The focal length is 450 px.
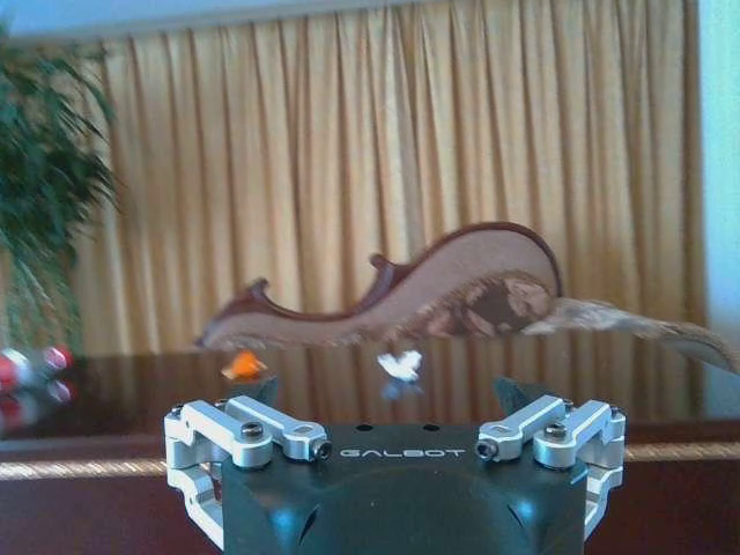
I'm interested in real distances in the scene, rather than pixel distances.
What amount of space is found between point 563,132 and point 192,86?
2148 millimetres

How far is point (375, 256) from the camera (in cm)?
209.9

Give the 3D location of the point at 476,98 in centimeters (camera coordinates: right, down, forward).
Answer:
(63.0, -102.9, 255.1)

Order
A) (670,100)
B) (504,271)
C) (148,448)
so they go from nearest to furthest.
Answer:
(148,448) → (504,271) → (670,100)

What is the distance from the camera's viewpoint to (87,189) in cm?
226.8

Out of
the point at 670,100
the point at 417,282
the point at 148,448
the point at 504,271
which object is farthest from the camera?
the point at 670,100

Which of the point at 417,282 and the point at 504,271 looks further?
the point at 417,282

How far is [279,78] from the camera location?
2.594 meters

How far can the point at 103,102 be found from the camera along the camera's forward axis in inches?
88.13

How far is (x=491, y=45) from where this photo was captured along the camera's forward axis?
2525 millimetres

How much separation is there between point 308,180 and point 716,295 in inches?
83.73

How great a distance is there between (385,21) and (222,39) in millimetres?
947

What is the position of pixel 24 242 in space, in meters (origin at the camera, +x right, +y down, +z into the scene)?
(-1.543, -0.173, 2.026)

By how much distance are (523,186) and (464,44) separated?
86.9 cm

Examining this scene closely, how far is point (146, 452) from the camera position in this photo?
0.499 metres

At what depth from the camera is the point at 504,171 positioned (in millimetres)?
2564

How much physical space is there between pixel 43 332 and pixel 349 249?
1.568 metres

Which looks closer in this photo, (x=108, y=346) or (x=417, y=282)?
(x=417, y=282)

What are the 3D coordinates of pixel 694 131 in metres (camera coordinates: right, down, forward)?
(1.797, -0.817, 2.453)

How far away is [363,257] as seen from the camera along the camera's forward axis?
2.626 m

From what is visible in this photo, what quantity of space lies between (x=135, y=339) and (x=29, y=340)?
0.736m

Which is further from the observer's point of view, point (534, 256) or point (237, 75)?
point (237, 75)

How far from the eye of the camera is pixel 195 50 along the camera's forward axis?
2616 mm
